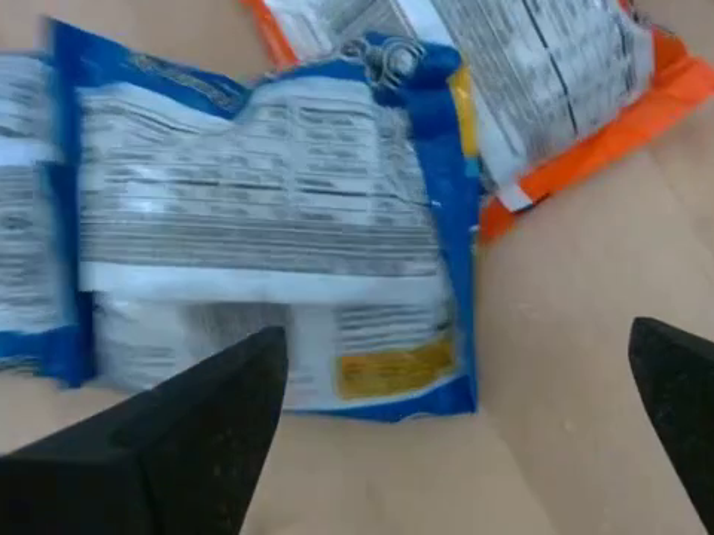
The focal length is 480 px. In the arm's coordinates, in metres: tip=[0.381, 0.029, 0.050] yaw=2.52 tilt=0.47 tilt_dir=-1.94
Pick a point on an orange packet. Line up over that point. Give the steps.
Orange packet: at (592, 75)
Where the gripper would land: (464, 339)
Offset right in the picture: about 0.044 m
Offset up in the picture: about 0.087 m
Picture right, in the arm's axes = (cos(yaw), sin(yaw)) = (cos(2.52), sin(2.52)) = (-0.813, 0.582)
Picture up, in the arm's axes = (-sin(yaw), cos(yaw)) = (-0.582, -0.813)
Move = offset right * picture right + offset up * picture up = 0.044 * (-0.813, 0.582) + 0.087 * (-0.582, -0.813) = (-0.086, -0.045) m
Target = tip + move = (0.381, 0.029) + (-0.086, -0.045) = (0.295, -0.016) m
Distance to move = sqrt((-0.086)^2 + (-0.045)^2) = 0.097 m
Lined up before moving (within 0.02 m)? 0.097 >= 0.02, so no
